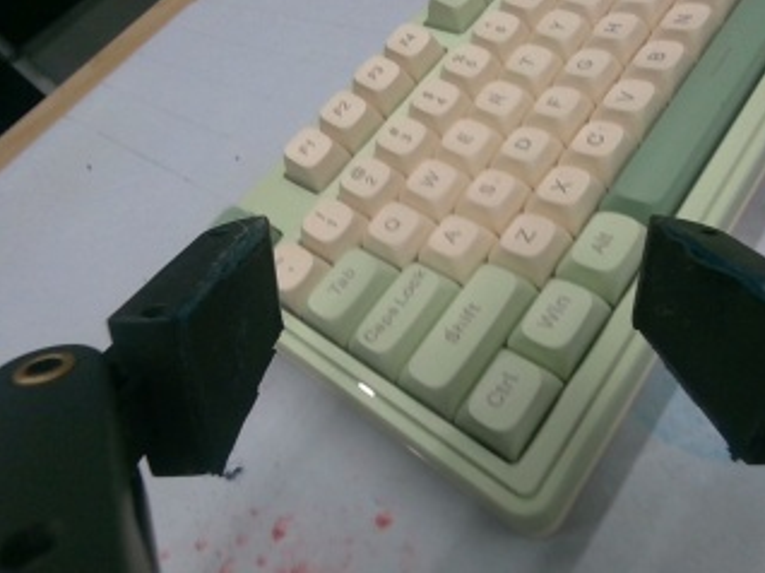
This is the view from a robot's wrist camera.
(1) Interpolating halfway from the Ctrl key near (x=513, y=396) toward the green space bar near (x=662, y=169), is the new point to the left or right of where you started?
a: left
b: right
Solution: b
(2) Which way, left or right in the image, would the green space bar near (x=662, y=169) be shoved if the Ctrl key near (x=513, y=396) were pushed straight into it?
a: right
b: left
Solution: a
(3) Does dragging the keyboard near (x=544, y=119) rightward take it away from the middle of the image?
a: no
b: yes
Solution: b
